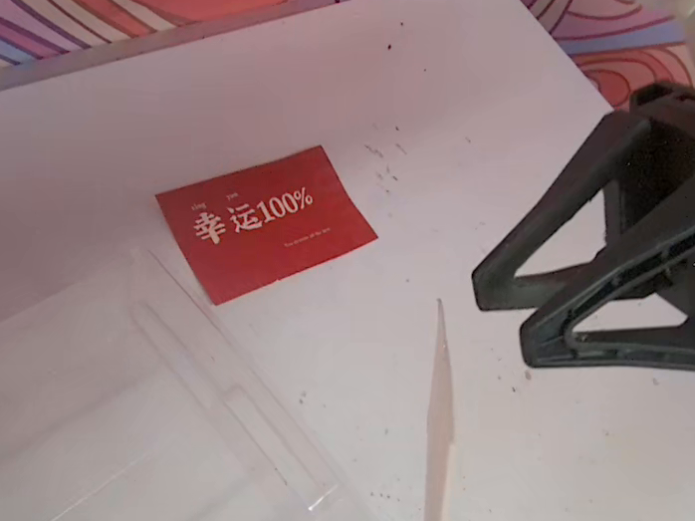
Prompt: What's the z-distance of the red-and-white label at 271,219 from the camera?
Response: 20.4 inches

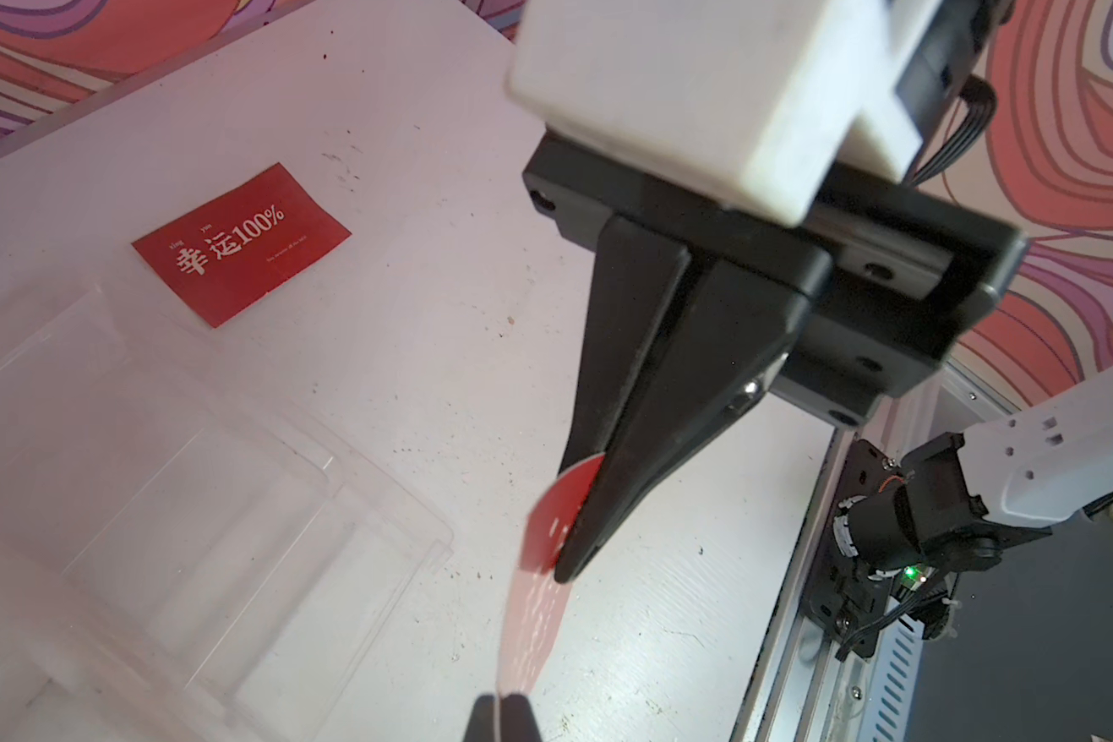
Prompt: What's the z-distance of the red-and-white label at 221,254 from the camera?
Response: 18.4 inches

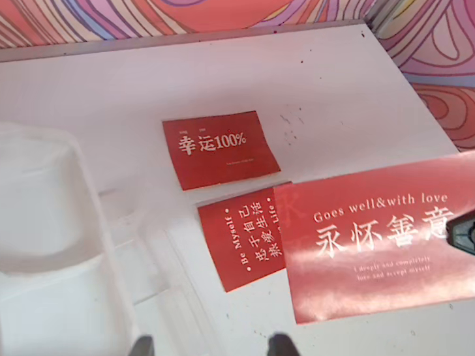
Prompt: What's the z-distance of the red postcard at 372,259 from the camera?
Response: 12.6 inches

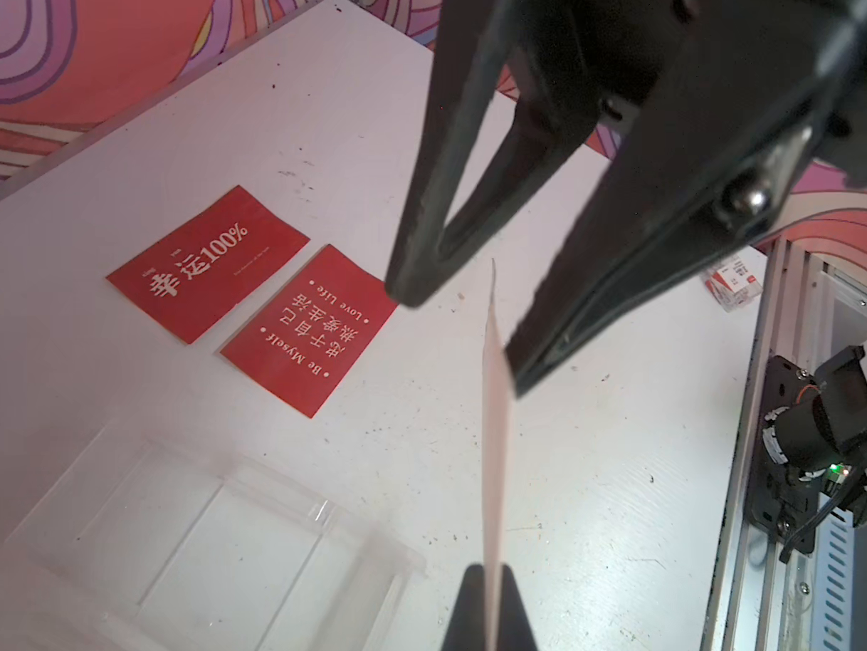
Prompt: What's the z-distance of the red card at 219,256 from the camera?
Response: 17.7 inches

